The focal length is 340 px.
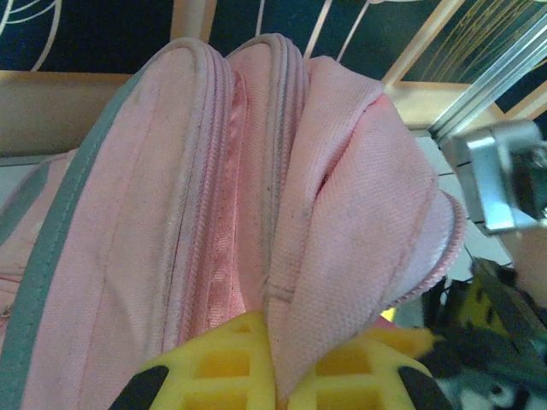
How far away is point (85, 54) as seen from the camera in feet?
1.12

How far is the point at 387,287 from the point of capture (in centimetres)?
6.4

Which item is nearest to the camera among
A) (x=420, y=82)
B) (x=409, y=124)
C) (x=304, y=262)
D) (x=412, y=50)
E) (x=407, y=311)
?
(x=304, y=262)

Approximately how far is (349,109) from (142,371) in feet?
0.23

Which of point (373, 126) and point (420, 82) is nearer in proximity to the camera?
point (373, 126)

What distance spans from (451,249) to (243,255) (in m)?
0.06

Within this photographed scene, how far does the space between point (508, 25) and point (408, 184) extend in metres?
0.66

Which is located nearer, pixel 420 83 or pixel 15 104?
pixel 15 104

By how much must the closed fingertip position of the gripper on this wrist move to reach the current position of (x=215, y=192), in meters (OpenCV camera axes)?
(-0.020, -0.039, 0.018)

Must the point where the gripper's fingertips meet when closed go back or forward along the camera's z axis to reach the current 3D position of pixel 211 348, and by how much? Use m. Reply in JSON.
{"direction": "back", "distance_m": 0.022}

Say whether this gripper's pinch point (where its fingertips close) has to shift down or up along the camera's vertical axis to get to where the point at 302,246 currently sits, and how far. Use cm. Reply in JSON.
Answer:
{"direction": "up", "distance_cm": 2.6}

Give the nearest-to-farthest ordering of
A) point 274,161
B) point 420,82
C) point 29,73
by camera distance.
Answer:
1. point 274,161
2. point 29,73
3. point 420,82

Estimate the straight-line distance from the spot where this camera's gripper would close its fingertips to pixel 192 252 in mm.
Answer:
34

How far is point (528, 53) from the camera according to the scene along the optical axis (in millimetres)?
601

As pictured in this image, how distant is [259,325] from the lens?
8.0 cm

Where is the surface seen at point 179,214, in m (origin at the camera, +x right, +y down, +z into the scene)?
(-0.029, 0.002, 0.107)

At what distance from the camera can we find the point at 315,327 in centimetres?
6.3

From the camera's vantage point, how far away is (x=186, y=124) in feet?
0.38

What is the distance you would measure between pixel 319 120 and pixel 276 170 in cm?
1.9

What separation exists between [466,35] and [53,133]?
61.8 cm

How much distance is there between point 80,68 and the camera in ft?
1.16

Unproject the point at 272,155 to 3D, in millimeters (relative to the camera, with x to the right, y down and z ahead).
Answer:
(0, -15, 97)

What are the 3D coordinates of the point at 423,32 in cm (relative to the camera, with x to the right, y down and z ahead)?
(22.2, -25.6, 49.0)

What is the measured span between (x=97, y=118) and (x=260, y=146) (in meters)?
0.39

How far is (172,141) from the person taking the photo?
11.8 cm

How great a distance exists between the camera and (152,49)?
0.36 metres
